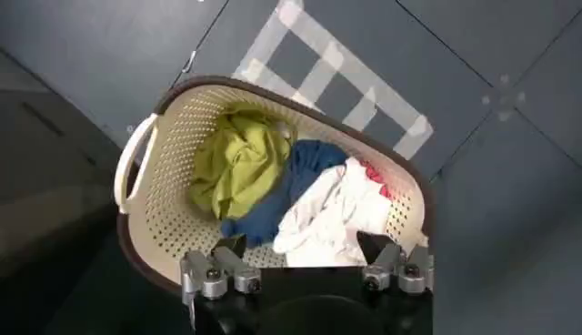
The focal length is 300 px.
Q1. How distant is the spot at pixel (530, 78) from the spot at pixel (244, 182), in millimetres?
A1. about 583 millimetres

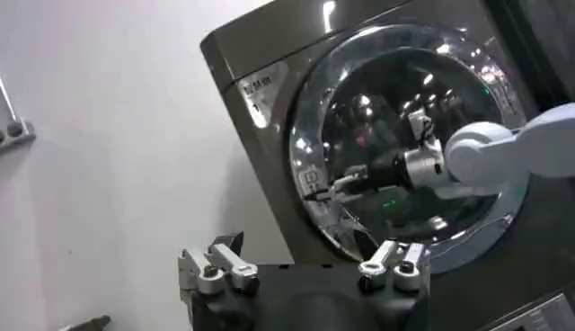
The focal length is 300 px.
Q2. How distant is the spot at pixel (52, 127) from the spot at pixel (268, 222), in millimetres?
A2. about 1102 millimetres

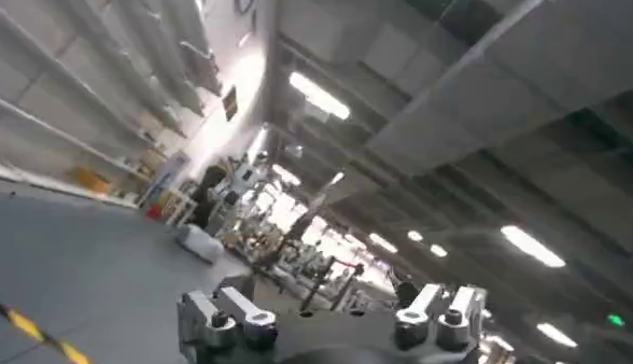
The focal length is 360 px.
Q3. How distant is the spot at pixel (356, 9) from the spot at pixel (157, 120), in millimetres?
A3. about 2899 millimetres

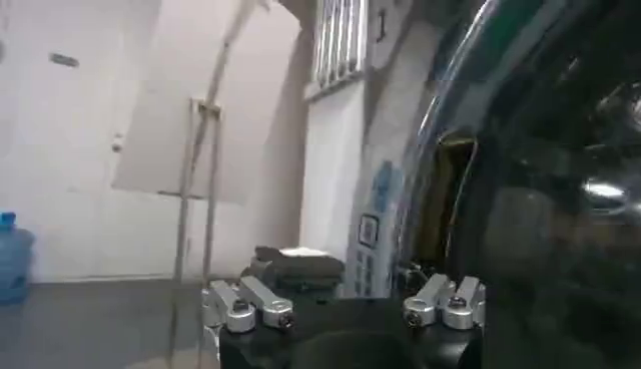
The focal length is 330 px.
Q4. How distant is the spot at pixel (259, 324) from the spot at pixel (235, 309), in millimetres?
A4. about 12 millimetres

